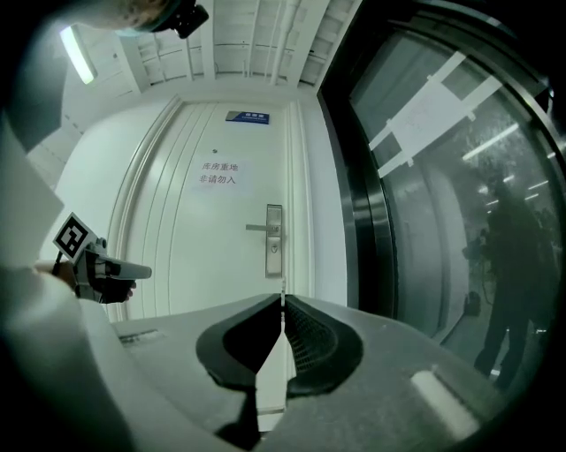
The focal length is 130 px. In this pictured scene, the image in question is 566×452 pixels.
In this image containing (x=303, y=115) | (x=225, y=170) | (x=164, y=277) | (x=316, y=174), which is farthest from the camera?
(x=303, y=115)

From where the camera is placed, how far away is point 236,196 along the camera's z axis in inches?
23.31

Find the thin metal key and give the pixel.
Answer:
(283, 288)

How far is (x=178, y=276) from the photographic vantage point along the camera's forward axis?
45.9 cm

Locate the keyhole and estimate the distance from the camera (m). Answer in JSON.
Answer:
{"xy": [275, 249], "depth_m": 0.575}

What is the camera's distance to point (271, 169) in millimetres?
661

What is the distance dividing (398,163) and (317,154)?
17.00 inches

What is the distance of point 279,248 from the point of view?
22.80 inches

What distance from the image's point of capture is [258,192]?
2.032 ft

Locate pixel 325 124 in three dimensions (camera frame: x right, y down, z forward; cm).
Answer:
(29.3, -72.8, 81.5)

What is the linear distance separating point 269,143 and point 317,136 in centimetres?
32.0

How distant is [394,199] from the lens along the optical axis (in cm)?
48.3

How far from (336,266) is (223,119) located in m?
1.07

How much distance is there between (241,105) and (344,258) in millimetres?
1171

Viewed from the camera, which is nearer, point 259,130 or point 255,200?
point 255,200

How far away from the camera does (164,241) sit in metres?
0.47

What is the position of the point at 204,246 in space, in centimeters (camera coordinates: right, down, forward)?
(-34.1, 9.4, 51.5)

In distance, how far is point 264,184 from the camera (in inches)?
25.05
